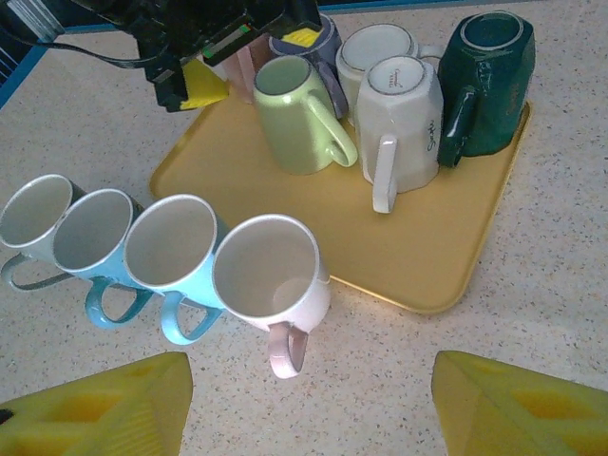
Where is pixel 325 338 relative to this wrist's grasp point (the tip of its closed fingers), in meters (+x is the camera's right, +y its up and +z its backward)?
(0.016, -0.061, -0.239)

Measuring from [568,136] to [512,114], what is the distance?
0.077 meters

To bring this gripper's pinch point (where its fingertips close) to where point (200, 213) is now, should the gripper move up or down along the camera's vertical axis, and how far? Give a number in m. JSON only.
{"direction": "up", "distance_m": 0.051}

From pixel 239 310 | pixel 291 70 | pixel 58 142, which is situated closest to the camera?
pixel 239 310

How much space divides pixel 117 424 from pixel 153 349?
0.341m

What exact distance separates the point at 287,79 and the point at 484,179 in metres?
0.214

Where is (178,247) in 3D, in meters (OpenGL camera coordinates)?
(-0.119, -0.015, -0.349)

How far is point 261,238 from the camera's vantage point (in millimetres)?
302

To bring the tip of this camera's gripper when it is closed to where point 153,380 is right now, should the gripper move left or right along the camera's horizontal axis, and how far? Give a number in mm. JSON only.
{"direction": "left", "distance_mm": 32}

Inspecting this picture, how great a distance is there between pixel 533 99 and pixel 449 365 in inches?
16.36

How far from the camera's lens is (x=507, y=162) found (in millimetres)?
363

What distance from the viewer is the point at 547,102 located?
0.390 meters

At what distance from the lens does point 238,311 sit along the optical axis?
0.875ft

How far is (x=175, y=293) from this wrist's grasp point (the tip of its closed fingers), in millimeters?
214

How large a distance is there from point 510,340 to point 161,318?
272mm

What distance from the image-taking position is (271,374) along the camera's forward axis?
12.96 inches

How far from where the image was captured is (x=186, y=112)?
0.523 m

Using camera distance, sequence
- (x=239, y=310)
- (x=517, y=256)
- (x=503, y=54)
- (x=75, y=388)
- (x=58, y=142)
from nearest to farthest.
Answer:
(x=75, y=388), (x=239, y=310), (x=503, y=54), (x=517, y=256), (x=58, y=142)

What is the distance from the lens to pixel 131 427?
0.210ft

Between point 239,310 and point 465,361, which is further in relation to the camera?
point 239,310

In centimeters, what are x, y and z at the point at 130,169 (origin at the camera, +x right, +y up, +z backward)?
(-23.5, 8.4, -49.7)

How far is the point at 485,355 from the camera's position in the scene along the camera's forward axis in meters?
0.295

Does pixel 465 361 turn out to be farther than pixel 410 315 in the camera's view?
No

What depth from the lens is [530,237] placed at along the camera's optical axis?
32.9cm

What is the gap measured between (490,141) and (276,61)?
22.2cm

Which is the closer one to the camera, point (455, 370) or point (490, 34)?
point (455, 370)

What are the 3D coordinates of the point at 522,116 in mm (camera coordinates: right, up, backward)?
(226, 121, -385)
